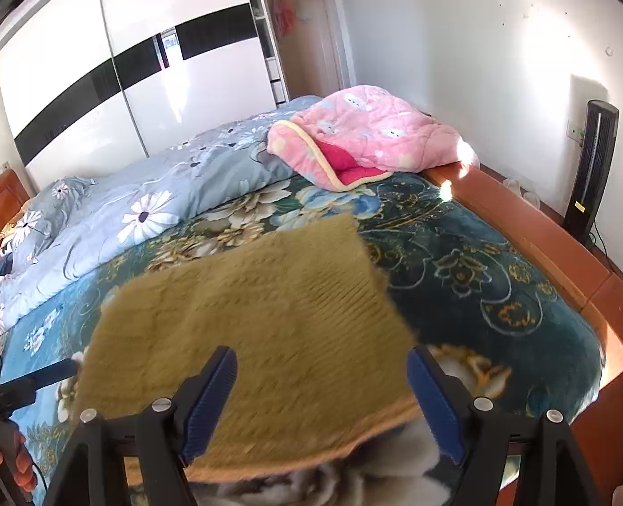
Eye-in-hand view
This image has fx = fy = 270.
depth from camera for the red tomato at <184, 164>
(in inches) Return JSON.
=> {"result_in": null}
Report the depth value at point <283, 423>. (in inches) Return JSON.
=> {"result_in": 5.0}
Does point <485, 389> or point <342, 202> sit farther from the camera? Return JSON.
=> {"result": "point <342, 202>"}
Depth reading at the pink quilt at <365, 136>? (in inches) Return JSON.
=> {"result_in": 21.8}
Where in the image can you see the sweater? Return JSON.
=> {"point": [250, 336]}
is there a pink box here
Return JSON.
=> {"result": false}
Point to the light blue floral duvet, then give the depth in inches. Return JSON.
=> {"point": [142, 203], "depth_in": 25.3}
